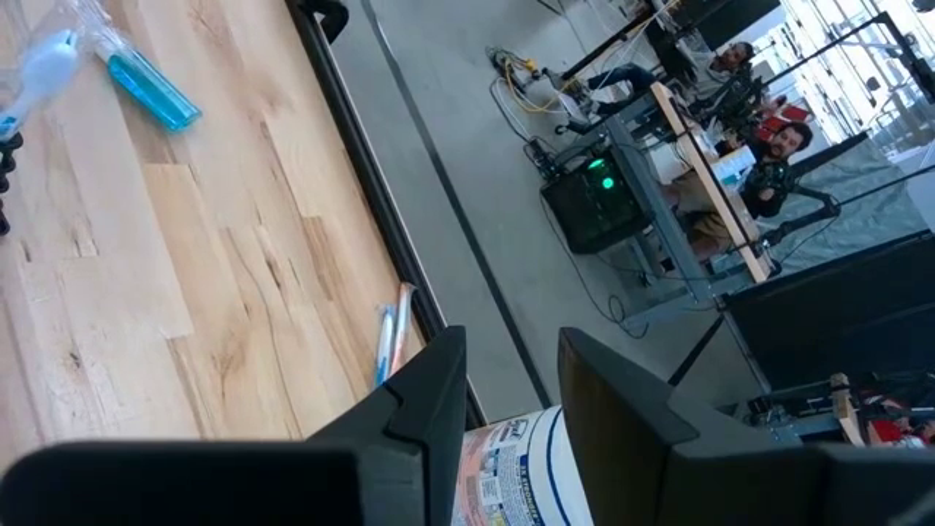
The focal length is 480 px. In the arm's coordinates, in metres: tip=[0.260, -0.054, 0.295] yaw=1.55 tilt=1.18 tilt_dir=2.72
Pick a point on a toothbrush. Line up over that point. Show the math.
Toothbrush: at (50, 60)
Spot straight below the gripper: (129, 521)
Offset right in the image ≈ -0.128 m
Offset up in the image ≈ 0.128 m
Image right, in the arm's axes = (cos(yaw), sin(yaw)) = (cos(1.55), sin(1.55)) = (0.021, 1.000)
Image up, in the arm's axes = (-sin(yaw), cos(yaw)) = (-1.000, 0.021)
Move = offset right · image right + offset up · image up = -0.128 · (0.021, 1.000) + 0.128 · (-1.000, 0.021) = (-0.131, -0.125) m
Goal = tip + move = (0.260, -0.054) + (-0.131, -0.125) = (0.129, -0.179) m
Distance to move = √((-0.131)² + (-0.125)²) = 0.181 m
Lined up to begin with (within 0.02 m)? 0.181 ≥ 0.02, so no
